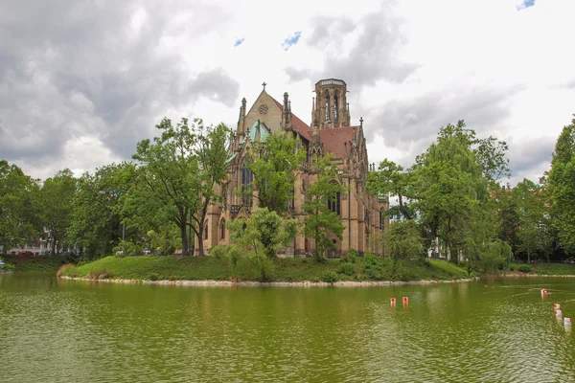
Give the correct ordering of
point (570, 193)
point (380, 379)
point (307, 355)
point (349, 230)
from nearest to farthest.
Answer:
1. point (380, 379)
2. point (307, 355)
3. point (570, 193)
4. point (349, 230)

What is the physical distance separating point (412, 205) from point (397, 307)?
864 inches

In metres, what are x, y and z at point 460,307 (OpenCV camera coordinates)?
(8.37, 5.64, 23.02)

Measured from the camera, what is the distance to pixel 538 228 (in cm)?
7300

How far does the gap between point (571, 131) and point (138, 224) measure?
145ft

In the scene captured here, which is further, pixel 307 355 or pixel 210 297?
pixel 210 297

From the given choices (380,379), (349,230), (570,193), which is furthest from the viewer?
(349,230)

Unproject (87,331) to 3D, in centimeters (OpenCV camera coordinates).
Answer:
(-672, 472, 1600)

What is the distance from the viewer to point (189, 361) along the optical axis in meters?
11.9

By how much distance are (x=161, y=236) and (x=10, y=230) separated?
20056 mm

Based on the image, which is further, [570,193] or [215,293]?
[570,193]

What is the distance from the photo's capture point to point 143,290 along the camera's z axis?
1276 inches

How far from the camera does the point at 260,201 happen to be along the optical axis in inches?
1785

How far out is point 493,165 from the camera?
56.9 meters

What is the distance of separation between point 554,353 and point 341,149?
164 ft

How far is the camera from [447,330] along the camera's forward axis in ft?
54.0

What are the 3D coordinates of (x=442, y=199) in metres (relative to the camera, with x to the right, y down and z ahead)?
(13.76, 0.72, 42.28)

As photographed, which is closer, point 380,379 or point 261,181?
point 380,379

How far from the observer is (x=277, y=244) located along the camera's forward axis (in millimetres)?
38938

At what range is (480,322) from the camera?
60.4 ft

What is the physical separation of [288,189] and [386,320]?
2615 cm

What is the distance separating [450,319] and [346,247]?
35414 millimetres

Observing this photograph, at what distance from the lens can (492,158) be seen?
57.1m
